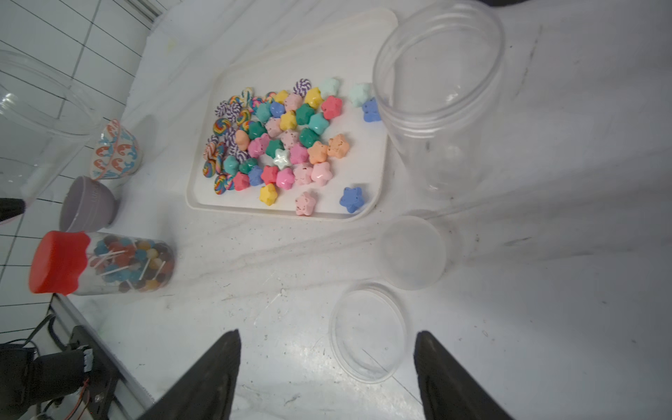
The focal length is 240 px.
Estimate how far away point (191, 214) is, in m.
0.365
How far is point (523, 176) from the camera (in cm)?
17.0
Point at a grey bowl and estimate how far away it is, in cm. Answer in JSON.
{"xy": [89, 204], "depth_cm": 44.6}
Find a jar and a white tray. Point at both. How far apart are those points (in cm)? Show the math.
Jar: pixel (96, 263), depth ≈ 28.0 cm
White tray: pixel (337, 53), depth ≈ 28.4 cm
Gap in the image plane ≈ 37.1 cm
Depth gap = 28.4 - 28.0 = 0.4 cm
Total distance = √(gap in the image plane² + depth gap²) = √(37.1² + 0.4²) = 37.1 cm
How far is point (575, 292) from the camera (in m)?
0.145
